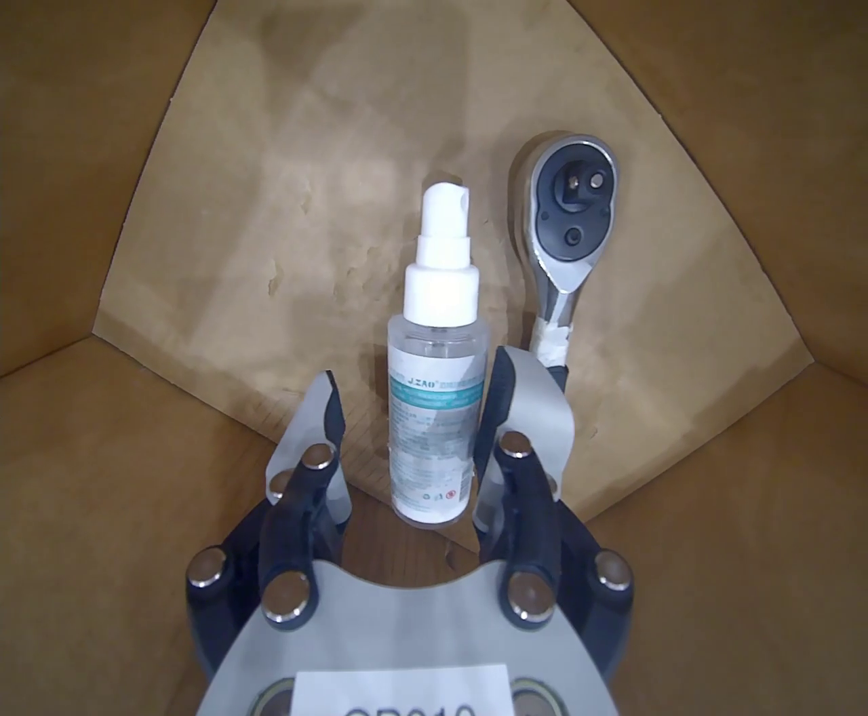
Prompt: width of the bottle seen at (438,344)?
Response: 3.4 centimetres

